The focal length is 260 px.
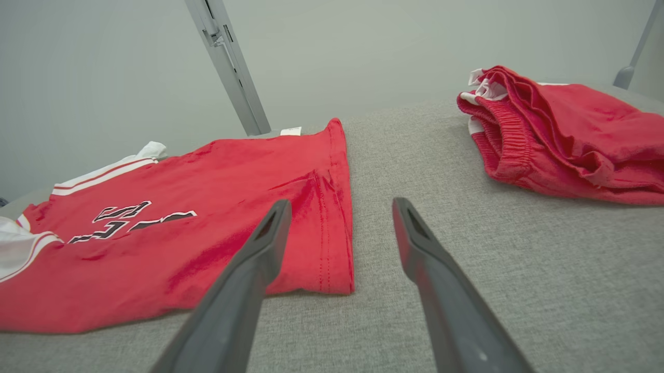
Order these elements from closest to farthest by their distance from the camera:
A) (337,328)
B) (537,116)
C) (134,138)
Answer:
(337,328) < (537,116) < (134,138)

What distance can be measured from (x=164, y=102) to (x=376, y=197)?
27.72 inches

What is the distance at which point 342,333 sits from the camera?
0.144m

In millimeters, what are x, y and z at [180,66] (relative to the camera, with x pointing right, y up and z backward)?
(-367, 289, -624)

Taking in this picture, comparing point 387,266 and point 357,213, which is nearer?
point 387,266

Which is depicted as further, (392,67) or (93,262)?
(392,67)

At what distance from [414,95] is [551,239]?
56.3cm

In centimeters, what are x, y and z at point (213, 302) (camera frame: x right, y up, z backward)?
(-2.9, -3.0, -6.4)

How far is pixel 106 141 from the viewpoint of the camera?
0.747 m

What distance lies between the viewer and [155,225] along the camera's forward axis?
22.9 centimetres

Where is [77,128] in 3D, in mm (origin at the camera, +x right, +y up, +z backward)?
(-737, 160, -722)

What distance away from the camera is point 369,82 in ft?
2.080

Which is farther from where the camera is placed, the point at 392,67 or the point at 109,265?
the point at 392,67

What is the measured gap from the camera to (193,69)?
0.626 metres

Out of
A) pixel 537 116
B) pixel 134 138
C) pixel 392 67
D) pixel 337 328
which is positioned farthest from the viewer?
pixel 134 138

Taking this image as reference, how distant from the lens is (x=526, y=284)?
0.141 m

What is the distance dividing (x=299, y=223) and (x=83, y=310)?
169 millimetres

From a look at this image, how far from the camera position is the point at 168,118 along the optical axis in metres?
0.705

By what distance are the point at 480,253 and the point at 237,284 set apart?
0.499ft

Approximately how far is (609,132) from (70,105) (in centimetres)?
106.4

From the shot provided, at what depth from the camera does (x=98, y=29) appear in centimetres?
57.2

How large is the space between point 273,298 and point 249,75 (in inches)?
23.56

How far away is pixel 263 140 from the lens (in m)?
0.330
